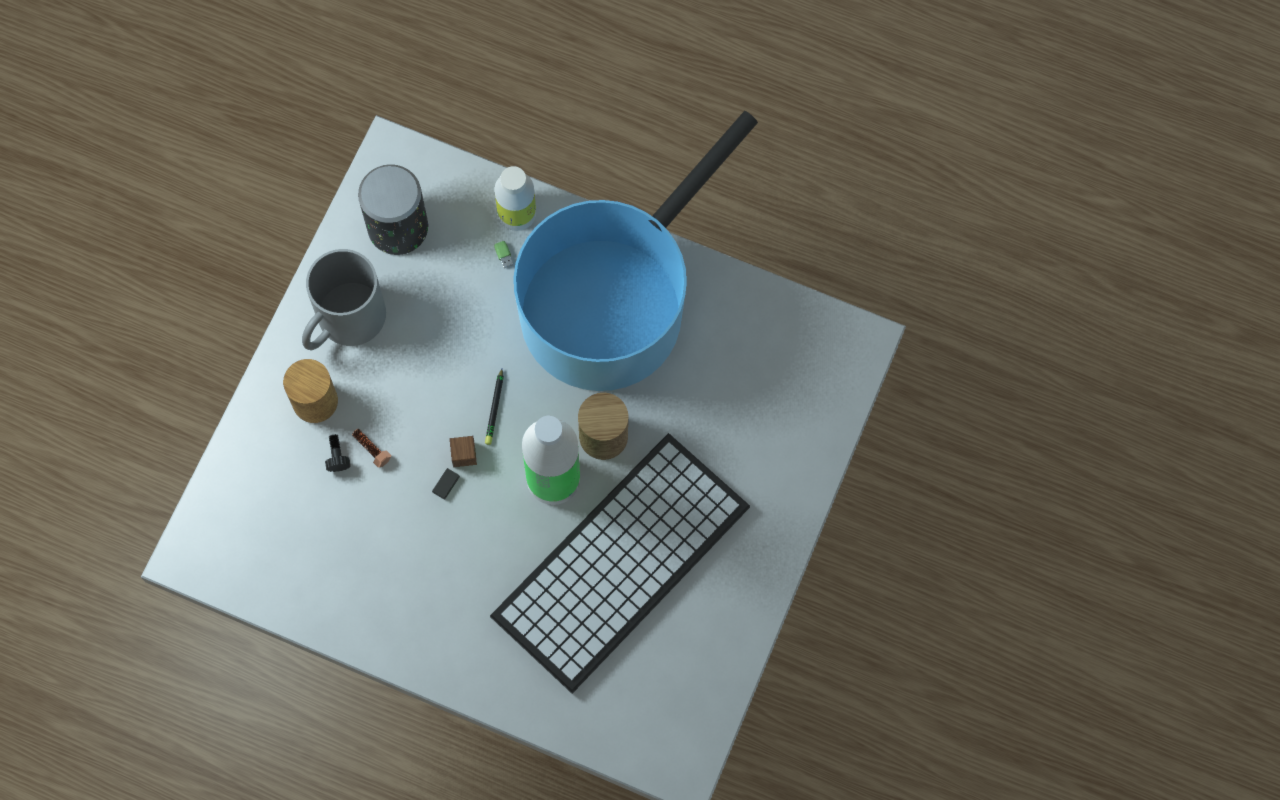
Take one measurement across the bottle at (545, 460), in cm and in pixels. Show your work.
True size ≈ 6.0 cm
Endpoints: (524, 462), (578, 458)
Apparent size = √((578 - 524)² + (462 - 458)²) = 54 px
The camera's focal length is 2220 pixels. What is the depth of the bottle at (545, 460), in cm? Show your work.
Depth = focal length × true size / apparent size = 2220 × 6.0 / 54 = 246.7 cm
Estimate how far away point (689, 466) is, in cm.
259.7
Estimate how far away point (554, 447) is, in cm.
243.6
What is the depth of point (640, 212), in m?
2.59
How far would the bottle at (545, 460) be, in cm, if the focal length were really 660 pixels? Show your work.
Depth = focal length × true size / apparent size = 660 × 6.0 / 54 = 73.3 cm
